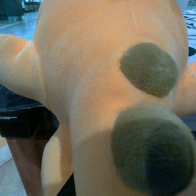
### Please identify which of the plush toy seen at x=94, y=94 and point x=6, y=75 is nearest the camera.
The plush toy seen at x=94, y=94.

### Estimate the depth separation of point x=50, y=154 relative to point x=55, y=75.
Around 23 millimeters, I think.

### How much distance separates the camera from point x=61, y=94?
Estimated at 84 millimeters.

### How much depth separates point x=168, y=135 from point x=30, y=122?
By about 181 millimeters.

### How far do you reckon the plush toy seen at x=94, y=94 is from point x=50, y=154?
Just about 70 millimeters.

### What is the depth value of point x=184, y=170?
44 millimeters from the camera.

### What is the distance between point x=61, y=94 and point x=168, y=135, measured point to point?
Roughly 56 millimeters in a straight line.

